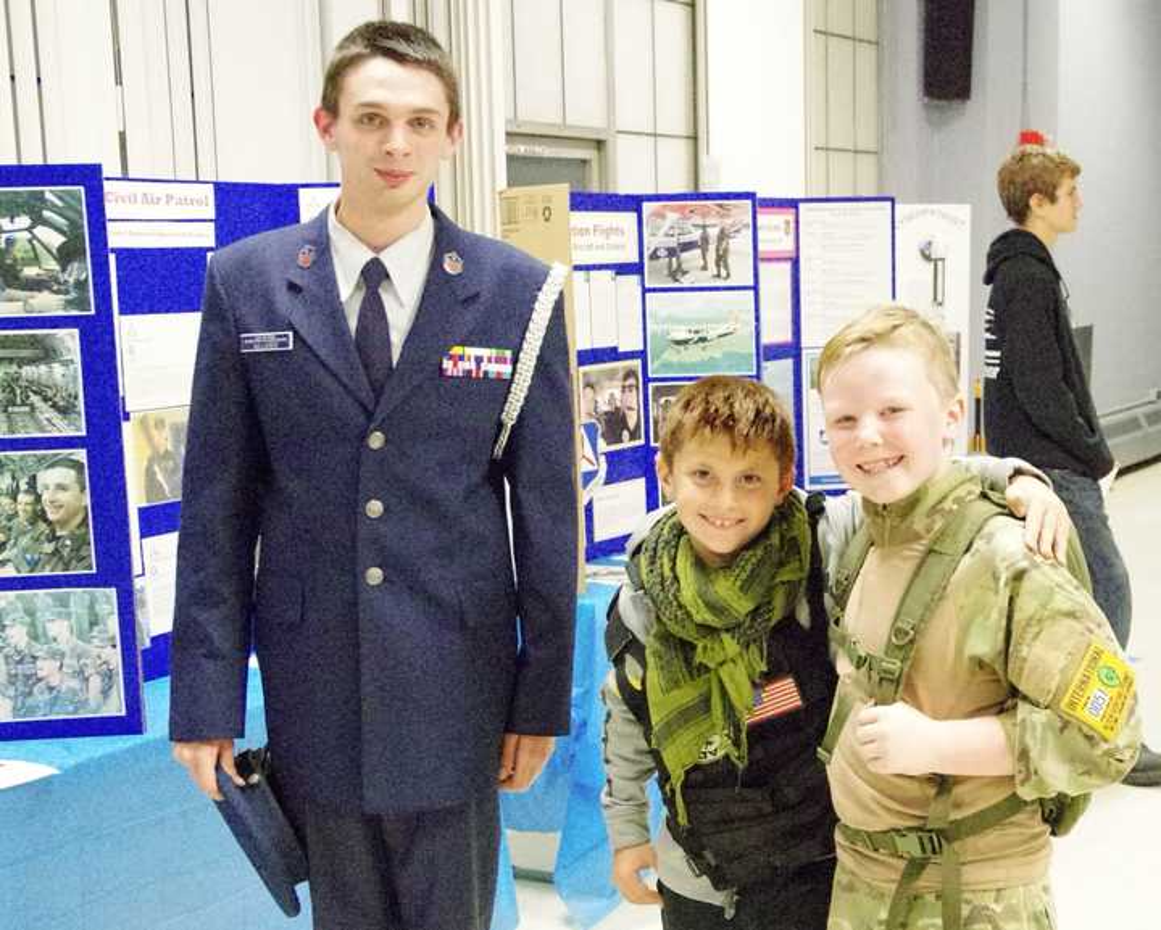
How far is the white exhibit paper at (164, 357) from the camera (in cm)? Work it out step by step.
Edge pixels: (159, 314), (159, 409)
Physical size ≈ 16.7 cm
Size in the image = 409 − 314 = 95 px
Focal length ≈ 1340 px
Distance from the camera = focal length × physical size ÷ size in the image = 1340 × 16.7 ÷ 95 = 235.6 cm
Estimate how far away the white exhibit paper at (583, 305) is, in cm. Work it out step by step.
Edge pixels: (580, 270), (584, 349)
Physical size ≈ 17.9 cm
Size in the image = √((584 − 580)² + (349 − 270)²) = 79 px
Distance from the camera = focal length × physical size ÷ size in the image = 1340 × 17.9 ÷ 79 = 303.6 cm
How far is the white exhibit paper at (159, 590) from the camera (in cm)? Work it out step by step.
Edge pixels: (159, 535), (159, 635)
Physical size ≈ 17.7 cm
Size in the image = 635 − 535 = 100 px
Distance from the camera = focal length × physical size ÷ size in the image = 1340 × 17.7 ÷ 100 = 237.2 cm
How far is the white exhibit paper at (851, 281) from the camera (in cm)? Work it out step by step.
Edge pixels: (818, 199), (818, 349)
Physical size ≈ 40.4 cm
Size in the image = 349 − 199 = 150 px
Distance from the camera = focal length × physical size ÷ size in the image = 1340 × 40.4 ÷ 150 = 360.9 cm
